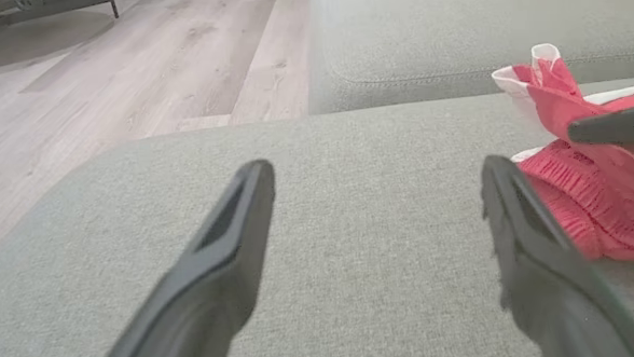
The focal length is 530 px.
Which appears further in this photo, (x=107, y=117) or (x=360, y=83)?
(x=107, y=117)

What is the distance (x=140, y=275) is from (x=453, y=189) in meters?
0.20

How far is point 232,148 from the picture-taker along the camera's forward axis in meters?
0.47

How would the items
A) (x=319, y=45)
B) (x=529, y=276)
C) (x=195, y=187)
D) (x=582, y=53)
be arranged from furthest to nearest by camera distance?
1. (x=319, y=45)
2. (x=582, y=53)
3. (x=195, y=187)
4. (x=529, y=276)

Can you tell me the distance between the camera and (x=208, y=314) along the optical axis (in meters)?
0.08

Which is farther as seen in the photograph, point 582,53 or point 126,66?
point 126,66

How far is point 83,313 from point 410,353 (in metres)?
0.19

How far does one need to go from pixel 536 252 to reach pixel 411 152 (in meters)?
0.33

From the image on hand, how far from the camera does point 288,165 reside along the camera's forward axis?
0.42m

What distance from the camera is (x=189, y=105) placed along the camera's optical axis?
4.829ft

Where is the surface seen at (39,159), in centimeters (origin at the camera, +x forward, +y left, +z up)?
(133.1, 66.0, 5.0)

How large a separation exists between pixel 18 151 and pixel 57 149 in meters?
0.11

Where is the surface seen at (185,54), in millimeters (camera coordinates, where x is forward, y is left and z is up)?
(1849, 457, 431)

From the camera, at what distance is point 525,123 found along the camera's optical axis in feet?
1.35

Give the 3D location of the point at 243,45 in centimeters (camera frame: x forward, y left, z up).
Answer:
(185.2, 26.4, 46.6)

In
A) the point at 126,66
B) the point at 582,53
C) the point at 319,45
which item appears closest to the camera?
the point at 582,53

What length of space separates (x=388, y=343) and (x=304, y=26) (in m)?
1.80

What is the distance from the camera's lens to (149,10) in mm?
2481

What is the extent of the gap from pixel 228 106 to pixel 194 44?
1.980ft

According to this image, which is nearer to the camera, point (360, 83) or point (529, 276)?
point (529, 276)

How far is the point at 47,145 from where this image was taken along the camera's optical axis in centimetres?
139.7

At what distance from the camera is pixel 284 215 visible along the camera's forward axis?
1.194 ft

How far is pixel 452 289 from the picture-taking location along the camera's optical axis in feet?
0.93
